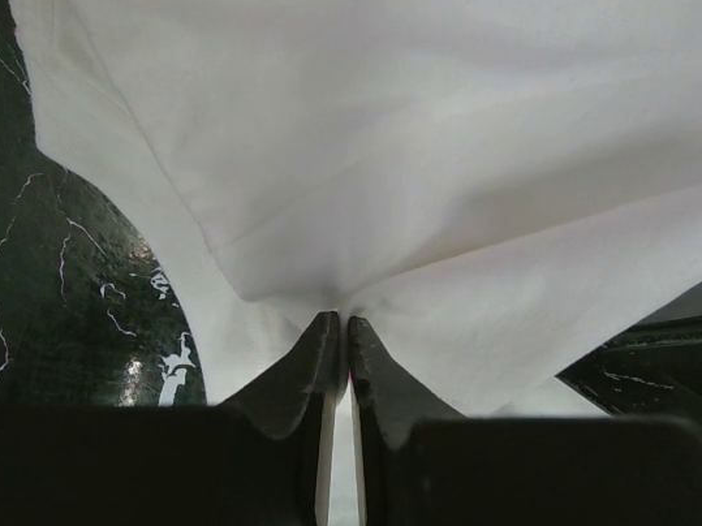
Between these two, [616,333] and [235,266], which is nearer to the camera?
[235,266]

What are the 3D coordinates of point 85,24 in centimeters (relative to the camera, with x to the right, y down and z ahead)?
(-7.0, -6.3, 13.1)

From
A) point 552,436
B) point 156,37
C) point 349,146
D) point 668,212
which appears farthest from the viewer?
point 668,212

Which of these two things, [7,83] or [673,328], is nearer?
[7,83]

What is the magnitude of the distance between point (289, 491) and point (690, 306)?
0.657 feet

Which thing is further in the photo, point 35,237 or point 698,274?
point 698,274

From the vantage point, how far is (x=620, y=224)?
17.9 cm

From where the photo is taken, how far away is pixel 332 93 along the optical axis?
145mm

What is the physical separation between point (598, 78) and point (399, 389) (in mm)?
120

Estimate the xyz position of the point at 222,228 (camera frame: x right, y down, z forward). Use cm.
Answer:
(-4.1, -1.1, 16.3)

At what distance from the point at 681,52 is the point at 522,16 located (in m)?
0.05

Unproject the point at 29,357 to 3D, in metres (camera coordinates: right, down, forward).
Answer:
(-0.117, 0.034, 0.183)

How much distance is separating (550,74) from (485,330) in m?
0.09

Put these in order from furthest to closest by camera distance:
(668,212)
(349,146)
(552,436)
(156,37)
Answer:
(668,212) > (349,146) > (156,37) > (552,436)

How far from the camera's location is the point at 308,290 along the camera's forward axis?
178mm

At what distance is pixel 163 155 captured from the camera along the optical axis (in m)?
0.15

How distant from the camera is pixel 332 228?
0.17 metres

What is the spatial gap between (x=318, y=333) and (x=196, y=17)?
88 millimetres

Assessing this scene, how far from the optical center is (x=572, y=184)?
17.0 centimetres

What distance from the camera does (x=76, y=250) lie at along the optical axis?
16.5 centimetres

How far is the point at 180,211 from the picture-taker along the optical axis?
16.1 centimetres

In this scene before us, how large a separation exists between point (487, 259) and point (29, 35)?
153 millimetres

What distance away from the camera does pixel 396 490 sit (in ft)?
0.16
